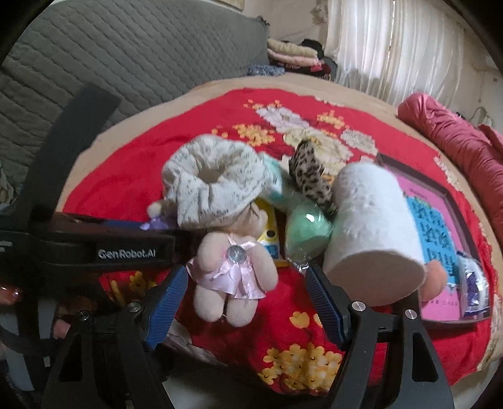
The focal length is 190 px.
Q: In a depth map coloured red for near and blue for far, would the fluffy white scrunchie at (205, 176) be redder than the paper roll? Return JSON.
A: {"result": "no"}
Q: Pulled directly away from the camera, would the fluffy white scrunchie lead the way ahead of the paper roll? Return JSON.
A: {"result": "yes"}
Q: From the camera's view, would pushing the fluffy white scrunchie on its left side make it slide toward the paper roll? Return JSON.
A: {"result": "yes"}
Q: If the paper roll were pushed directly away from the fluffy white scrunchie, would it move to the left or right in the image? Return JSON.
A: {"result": "right"}
